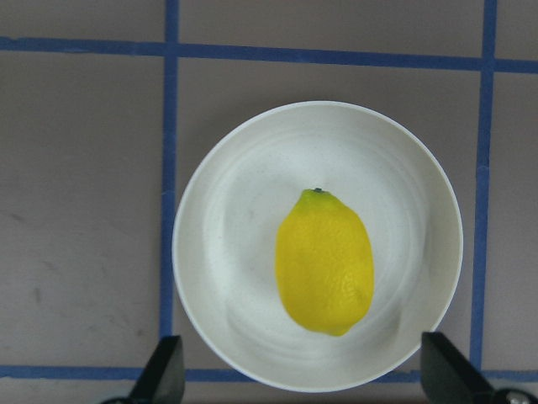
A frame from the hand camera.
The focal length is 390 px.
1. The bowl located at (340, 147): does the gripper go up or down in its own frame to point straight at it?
up
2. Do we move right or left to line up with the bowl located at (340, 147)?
right
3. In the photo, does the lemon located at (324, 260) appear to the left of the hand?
no
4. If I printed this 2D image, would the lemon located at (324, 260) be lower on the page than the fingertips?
no
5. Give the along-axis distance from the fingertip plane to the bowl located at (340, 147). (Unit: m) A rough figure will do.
0.13 m
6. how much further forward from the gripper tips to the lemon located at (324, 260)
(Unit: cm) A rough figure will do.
7 cm
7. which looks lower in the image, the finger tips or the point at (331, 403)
the point at (331, 403)
